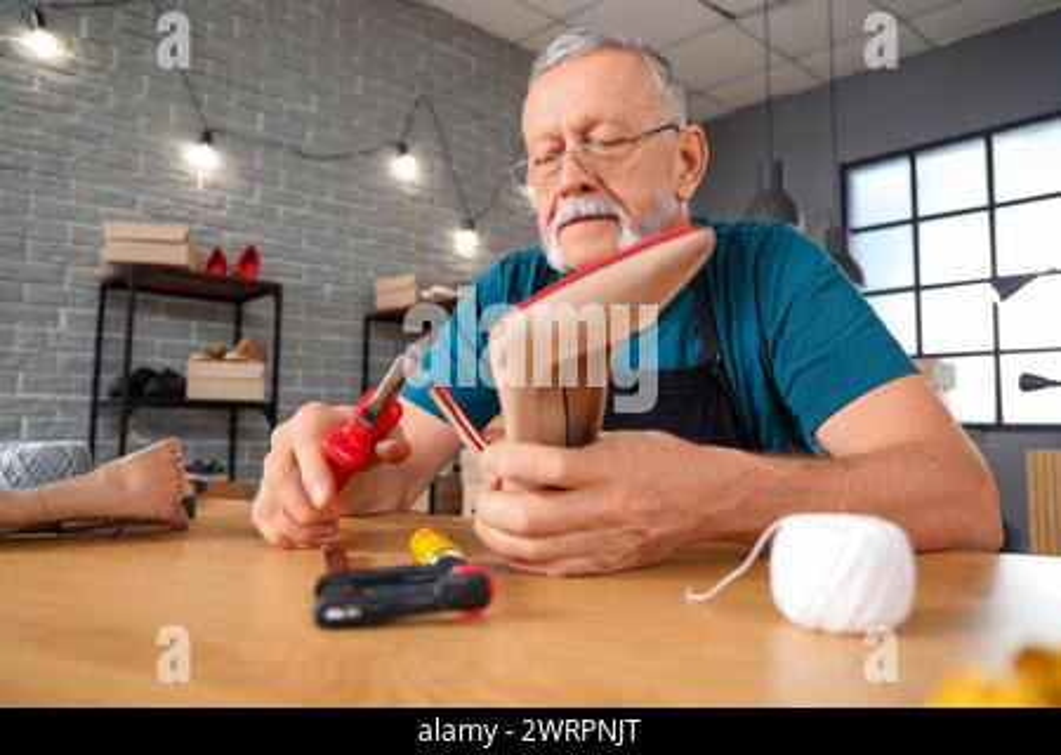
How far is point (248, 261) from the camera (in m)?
3.408
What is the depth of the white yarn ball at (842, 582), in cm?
45.8
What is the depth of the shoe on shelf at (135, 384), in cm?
306.4
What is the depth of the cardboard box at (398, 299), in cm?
385.5
